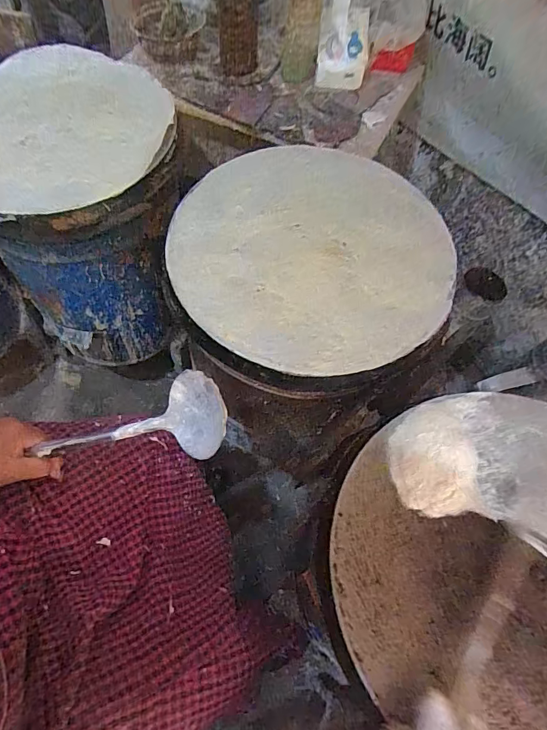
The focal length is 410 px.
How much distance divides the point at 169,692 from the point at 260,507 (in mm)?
656

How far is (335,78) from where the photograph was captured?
2.694ft

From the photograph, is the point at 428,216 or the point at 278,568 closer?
the point at 428,216

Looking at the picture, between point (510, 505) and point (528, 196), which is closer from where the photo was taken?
point (510, 505)

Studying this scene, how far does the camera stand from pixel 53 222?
575mm

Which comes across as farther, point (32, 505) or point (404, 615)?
point (32, 505)

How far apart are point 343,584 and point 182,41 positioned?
990mm

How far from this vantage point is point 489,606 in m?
0.373

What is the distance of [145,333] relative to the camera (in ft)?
2.980

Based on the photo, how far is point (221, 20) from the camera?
31.12 inches

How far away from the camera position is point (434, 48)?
88.7 cm

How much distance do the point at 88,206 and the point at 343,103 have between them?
522mm

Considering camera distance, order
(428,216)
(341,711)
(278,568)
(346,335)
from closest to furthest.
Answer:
(346,335) → (428,216) → (341,711) → (278,568)

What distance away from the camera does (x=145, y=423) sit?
0.454 metres

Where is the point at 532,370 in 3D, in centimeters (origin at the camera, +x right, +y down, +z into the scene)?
(47.2, 1.8, 83.4)

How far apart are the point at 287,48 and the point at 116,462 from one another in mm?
792

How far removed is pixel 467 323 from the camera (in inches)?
34.64

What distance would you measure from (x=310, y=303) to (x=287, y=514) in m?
0.698

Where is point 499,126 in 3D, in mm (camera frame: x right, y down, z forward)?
(423, -450, 888)

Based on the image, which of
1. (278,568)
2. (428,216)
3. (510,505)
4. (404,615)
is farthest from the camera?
(278,568)

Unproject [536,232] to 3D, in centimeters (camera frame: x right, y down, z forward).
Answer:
(51.9, -26.0, 92.6)

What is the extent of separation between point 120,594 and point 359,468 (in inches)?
12.86

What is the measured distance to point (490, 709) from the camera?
35.7cm
